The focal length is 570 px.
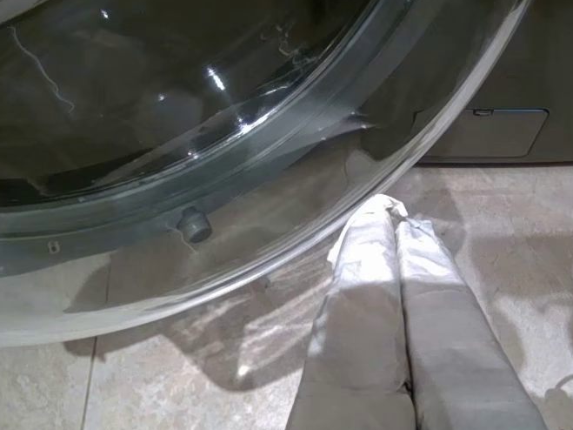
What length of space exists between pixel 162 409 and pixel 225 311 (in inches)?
5.68

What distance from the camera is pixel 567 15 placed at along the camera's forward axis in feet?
1.740

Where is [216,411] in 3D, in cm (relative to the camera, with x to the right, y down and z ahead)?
(-8.6, 24.2, 68.9)

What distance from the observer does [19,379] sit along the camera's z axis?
73.8 centimetres

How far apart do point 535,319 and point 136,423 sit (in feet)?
1.695

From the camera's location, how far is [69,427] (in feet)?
2.306

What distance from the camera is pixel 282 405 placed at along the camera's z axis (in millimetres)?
686

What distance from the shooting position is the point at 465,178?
783 millimetres

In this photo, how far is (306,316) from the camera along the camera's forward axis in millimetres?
727

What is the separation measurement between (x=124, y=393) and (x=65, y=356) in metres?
0.097

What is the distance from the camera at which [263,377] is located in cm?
69.9

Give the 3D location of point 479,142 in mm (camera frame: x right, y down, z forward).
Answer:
(251, -95, 719)

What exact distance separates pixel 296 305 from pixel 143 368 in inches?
8.31

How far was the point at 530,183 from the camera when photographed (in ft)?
2.522

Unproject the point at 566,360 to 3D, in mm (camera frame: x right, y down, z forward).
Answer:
(349, 181, 660)

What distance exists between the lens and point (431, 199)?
2.546ft
